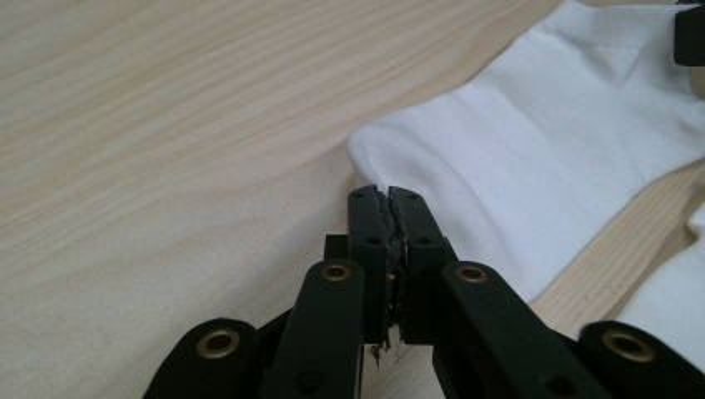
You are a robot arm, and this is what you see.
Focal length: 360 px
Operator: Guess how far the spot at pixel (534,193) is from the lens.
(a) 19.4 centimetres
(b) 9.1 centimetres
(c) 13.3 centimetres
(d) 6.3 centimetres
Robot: c
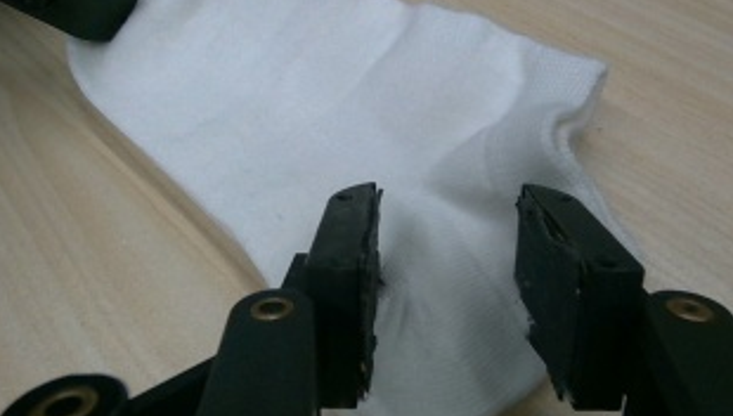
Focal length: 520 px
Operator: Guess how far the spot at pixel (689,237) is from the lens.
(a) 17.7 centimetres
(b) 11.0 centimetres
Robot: b
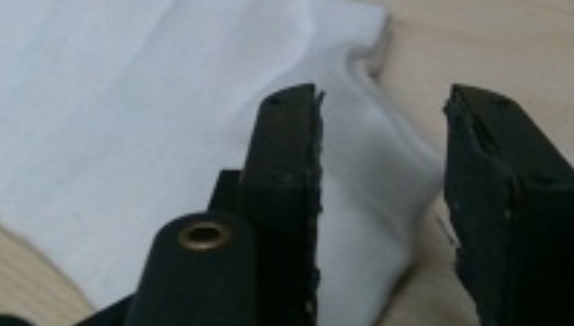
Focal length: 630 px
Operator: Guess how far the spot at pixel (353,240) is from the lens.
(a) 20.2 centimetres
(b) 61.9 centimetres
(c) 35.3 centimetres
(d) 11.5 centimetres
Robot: d
